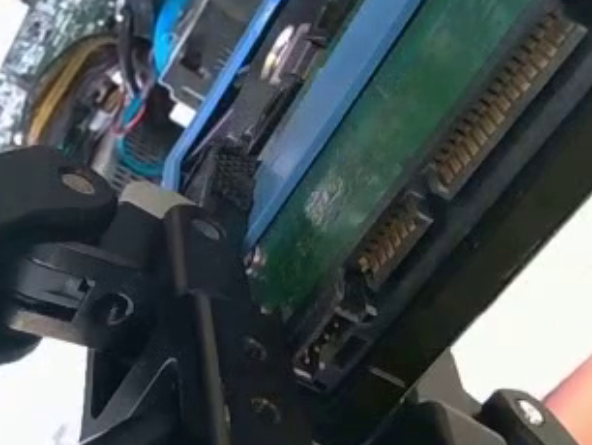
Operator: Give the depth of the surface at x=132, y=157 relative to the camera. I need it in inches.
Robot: approximately 13.1 in
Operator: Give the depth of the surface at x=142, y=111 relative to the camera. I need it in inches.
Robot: approximately 12.4 in
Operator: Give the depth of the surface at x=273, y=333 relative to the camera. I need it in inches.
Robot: approximately 3.8 in
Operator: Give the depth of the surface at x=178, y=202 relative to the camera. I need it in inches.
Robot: approximately 4.9 in
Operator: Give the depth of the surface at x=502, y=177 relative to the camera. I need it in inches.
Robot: approximately 3.8 in
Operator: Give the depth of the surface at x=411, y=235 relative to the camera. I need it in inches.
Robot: approximately 4.0 in
